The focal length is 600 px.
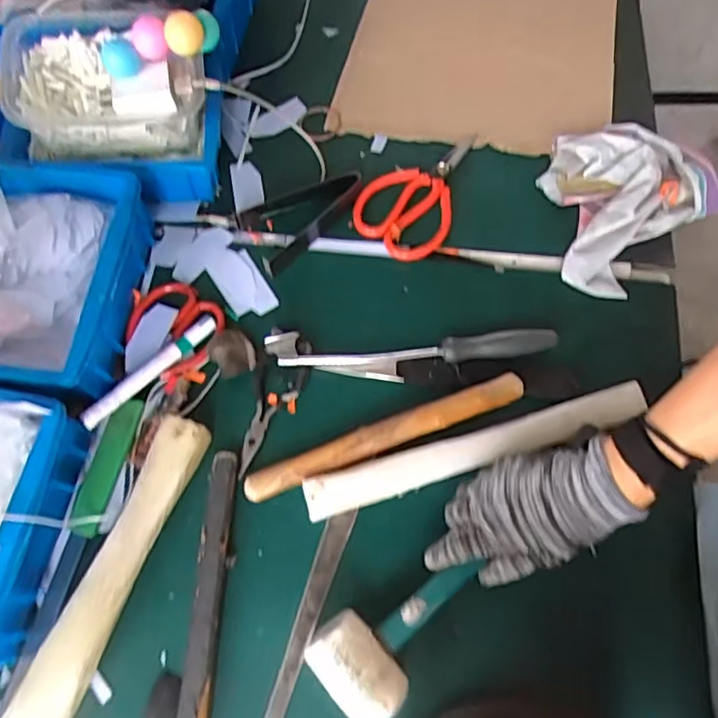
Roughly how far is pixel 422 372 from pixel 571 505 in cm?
17.0

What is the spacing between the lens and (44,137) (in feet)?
1.75

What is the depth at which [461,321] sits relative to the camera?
0.58m

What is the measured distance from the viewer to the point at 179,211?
0.60 metres

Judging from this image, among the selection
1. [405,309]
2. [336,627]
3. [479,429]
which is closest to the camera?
[336,627]

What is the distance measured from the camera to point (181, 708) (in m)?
0.44

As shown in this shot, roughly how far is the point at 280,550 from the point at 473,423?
19.3cm

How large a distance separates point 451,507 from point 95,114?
450mm

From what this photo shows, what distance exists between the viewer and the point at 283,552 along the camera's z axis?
0.49 meters

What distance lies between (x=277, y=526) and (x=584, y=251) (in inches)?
14.84

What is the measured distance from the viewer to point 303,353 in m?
0.54

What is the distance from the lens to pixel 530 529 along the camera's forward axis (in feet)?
1.43

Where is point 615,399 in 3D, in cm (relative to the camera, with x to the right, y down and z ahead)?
(22.2, 3.5, 51.4)

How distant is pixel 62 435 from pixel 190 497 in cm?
11.4

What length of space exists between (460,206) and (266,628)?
17.10 inches

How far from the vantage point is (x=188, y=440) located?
498 millimetres

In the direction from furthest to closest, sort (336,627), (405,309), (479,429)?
(405,309) > (479,429) > (336,627)

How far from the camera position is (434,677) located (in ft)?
1.47

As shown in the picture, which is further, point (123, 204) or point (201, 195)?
point (201, 195)

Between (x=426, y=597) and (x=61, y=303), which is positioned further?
(x=61, y=303)

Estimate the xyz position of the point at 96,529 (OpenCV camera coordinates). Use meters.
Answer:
(-0.216, 0.140, 0.491)

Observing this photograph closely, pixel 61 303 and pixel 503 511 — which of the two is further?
pixel 61 303

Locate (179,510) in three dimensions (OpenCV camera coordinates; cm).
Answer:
(-15.3, 12.9, 50.6)
